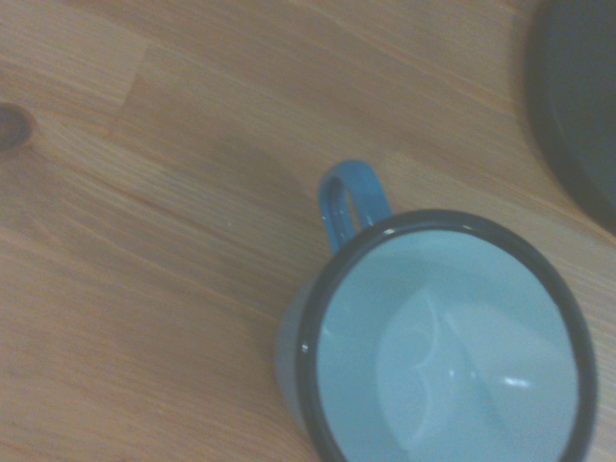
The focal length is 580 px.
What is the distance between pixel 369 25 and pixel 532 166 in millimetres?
100

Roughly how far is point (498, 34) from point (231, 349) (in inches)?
7.60

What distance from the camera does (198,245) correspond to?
9.40 inches

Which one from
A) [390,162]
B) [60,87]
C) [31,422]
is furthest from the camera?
[390,162]

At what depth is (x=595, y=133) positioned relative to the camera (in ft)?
0.86

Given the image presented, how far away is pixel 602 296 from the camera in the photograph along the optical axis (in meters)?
0.27

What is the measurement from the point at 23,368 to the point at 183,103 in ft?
0.40

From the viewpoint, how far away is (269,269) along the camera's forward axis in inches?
9.56

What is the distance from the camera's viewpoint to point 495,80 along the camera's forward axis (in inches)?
10.88

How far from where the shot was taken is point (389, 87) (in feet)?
0.87

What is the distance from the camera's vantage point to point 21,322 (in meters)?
0.22

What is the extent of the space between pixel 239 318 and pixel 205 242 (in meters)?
0.03

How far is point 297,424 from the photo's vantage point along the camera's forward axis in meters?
0.24

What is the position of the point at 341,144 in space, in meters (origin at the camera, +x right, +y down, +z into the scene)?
(0.016, -0.041, 0.257)

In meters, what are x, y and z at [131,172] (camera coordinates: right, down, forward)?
(-0.071, -0.027, 0.238)

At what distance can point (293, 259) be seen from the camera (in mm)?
245

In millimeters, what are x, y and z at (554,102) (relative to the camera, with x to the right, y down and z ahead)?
(111, -60, 262)

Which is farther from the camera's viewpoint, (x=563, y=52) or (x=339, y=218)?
(x=563, y=52)

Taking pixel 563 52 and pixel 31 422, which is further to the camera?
pixel 563 52

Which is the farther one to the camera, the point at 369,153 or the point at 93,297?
the point at 369,153

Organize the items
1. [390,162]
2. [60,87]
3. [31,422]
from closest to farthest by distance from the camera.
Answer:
[31,422], [60,87], [390,162]

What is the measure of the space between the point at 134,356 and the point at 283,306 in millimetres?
62

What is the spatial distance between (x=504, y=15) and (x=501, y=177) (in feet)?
0.26
